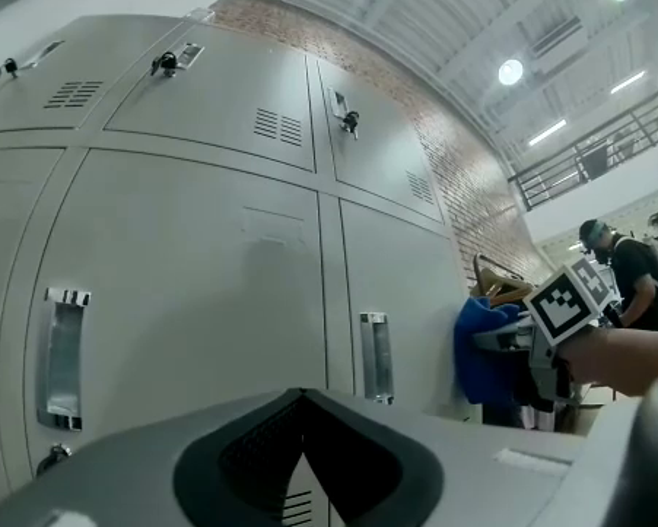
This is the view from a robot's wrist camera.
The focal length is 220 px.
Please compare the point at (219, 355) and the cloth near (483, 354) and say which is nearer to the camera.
point at (219, 355)
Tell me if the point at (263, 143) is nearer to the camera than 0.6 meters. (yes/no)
yes
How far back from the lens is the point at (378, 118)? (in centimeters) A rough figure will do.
47
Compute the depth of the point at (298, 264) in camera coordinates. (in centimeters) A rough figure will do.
22
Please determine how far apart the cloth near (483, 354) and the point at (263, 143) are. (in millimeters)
418
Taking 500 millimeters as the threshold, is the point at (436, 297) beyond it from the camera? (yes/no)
no
